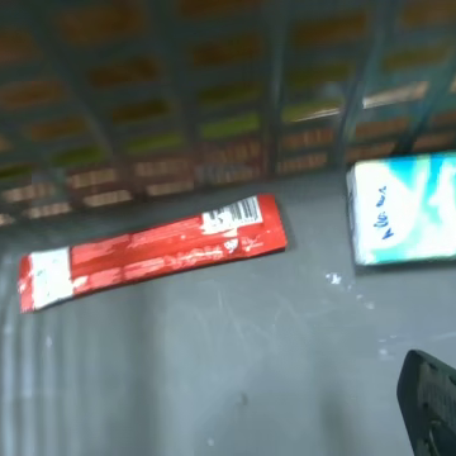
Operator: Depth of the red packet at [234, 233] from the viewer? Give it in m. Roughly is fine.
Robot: Depth: 0.23 m.
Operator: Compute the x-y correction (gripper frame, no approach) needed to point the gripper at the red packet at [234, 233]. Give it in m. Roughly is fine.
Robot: Move the gripper 0.02 m right and 0.03 m down.
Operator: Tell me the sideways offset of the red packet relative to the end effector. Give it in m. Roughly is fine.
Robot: I'd say 0.02 m right.
